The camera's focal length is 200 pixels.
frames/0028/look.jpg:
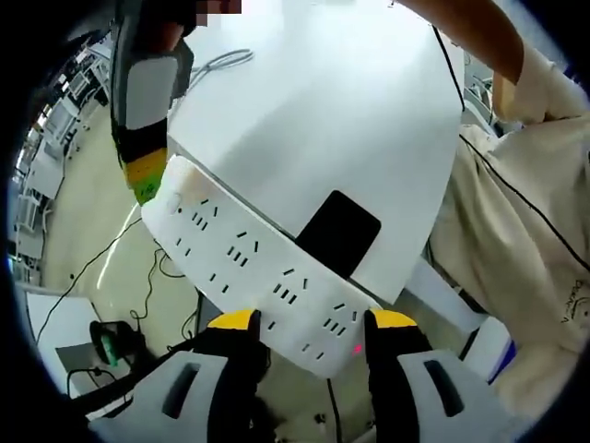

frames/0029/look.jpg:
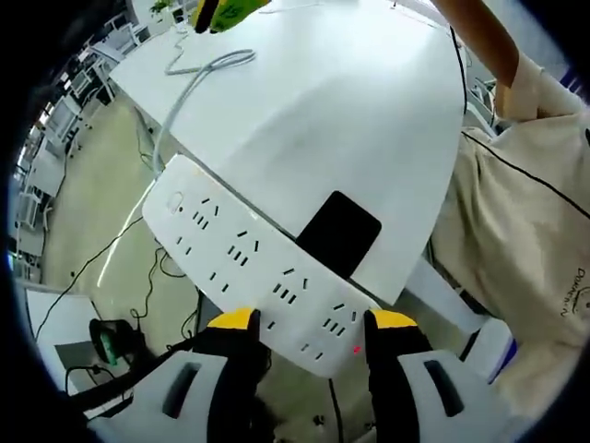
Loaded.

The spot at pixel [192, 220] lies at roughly 132 mm from the camera.
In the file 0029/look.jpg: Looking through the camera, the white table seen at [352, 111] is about 185 mm away.
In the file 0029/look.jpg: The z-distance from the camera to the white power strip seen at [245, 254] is 128 mm.
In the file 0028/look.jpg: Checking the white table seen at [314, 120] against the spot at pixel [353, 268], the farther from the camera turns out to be the white table seen at [314, 120].
